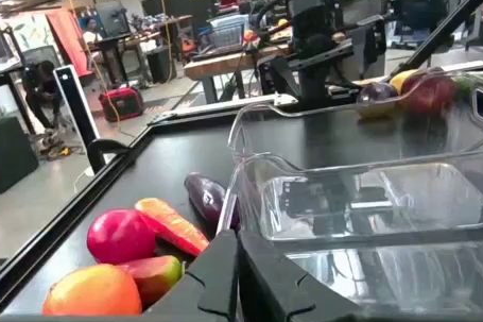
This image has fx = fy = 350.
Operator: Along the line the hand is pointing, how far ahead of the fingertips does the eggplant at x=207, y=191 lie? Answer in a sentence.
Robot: The gripper's remaining advance to be level with the eggplant at x=207, y=191 is 28.9 centimetres.
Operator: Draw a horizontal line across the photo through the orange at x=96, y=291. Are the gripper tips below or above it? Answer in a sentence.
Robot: In the photo, the gripper tips are above the orange at x=96, y=291.
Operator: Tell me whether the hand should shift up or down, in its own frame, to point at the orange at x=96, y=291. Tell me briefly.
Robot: You'd move down.
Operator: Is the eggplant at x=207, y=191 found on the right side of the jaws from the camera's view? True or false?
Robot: false
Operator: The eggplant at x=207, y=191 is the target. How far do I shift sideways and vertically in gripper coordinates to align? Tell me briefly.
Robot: You'd move 1.2 centimetres to the left and 9.0 centimetres down.
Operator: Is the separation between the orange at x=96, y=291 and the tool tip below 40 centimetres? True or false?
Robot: true
